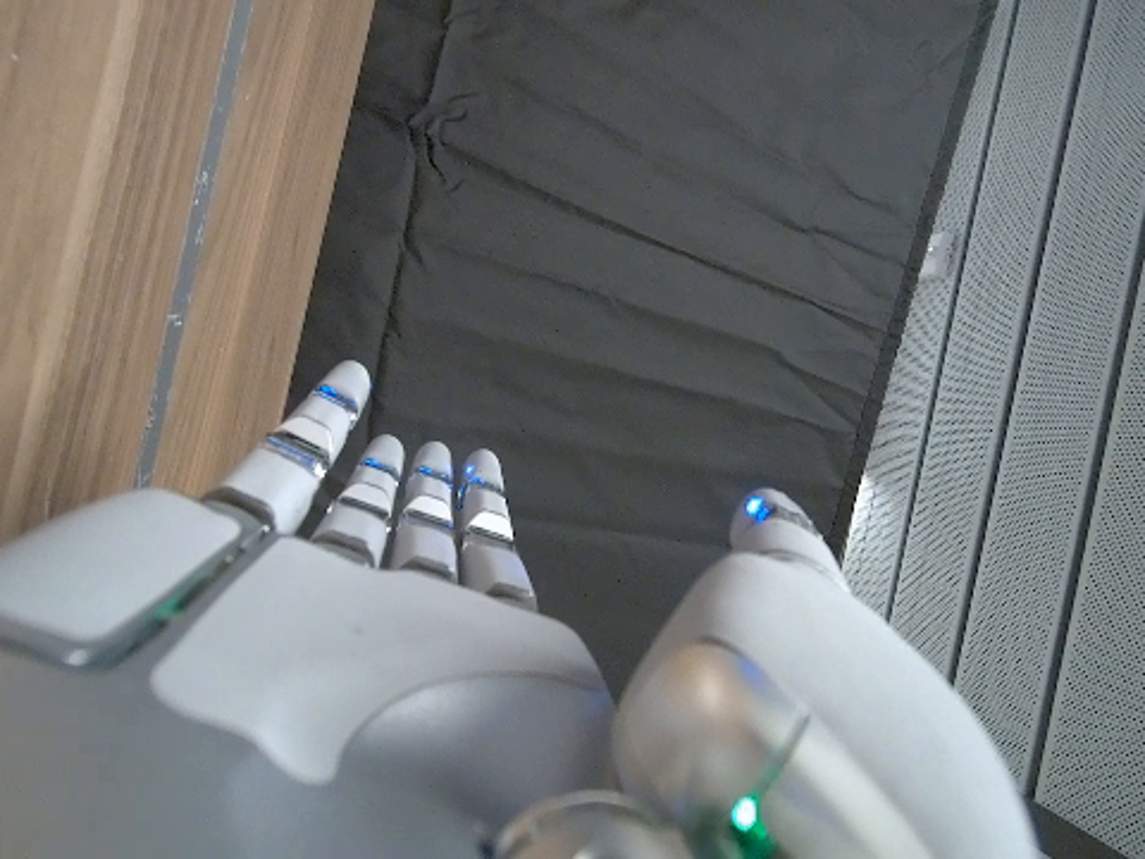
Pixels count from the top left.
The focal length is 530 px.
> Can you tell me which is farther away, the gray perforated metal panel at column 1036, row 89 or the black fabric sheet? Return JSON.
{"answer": "gray perforated metal panel"}
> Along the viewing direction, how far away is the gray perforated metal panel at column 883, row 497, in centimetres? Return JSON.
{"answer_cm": 157.9}
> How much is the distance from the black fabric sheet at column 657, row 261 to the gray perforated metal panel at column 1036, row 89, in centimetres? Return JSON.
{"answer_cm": 151.0}
